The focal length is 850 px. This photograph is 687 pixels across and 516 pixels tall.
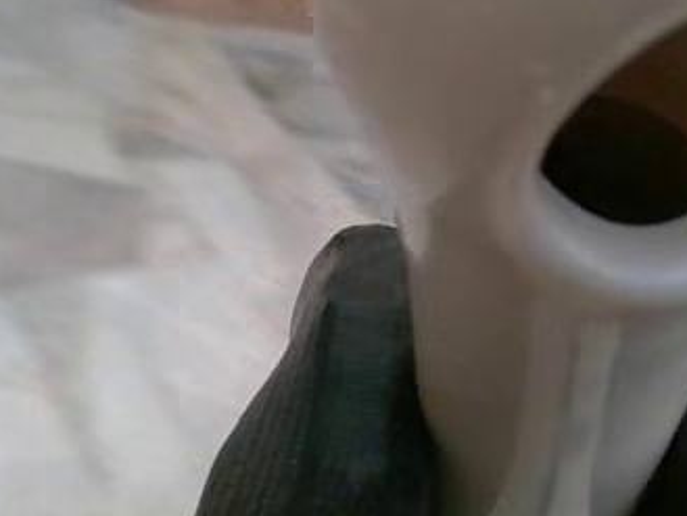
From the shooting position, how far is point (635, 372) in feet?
0.18

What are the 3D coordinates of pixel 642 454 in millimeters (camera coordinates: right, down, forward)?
(22, 15, 62)

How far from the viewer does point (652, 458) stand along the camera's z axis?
0.208ft

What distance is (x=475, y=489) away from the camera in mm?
68

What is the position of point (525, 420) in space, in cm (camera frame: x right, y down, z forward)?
(1.3, 1.1, 6.0)

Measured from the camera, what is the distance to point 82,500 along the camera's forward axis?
951mm

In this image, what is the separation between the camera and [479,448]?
0.06 meters

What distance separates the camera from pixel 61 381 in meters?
1.05

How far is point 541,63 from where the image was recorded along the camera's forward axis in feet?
0.17

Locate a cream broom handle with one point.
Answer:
[612,134]

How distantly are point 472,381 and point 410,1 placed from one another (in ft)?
0.09

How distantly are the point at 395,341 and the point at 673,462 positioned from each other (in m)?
0.03

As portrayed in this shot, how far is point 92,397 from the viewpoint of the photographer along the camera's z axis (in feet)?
3.42
